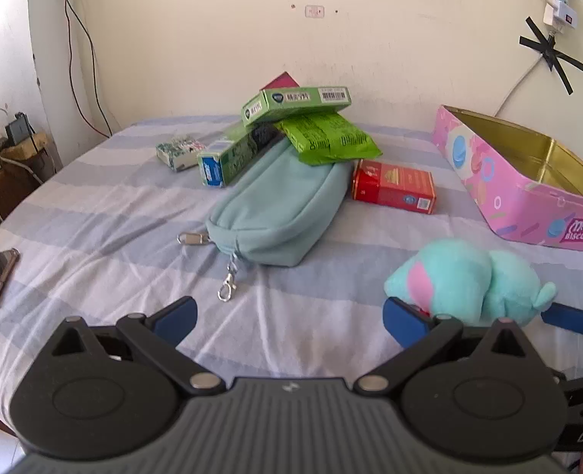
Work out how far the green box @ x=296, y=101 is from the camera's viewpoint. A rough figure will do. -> 27 cm
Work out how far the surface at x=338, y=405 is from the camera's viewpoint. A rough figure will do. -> 5 cm
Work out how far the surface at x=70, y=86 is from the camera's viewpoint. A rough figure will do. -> 47 cm
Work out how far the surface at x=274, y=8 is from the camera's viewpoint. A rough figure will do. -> 39 cm
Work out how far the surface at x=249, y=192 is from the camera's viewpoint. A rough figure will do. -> 22 cm
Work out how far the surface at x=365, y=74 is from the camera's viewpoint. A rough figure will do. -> 44 cm
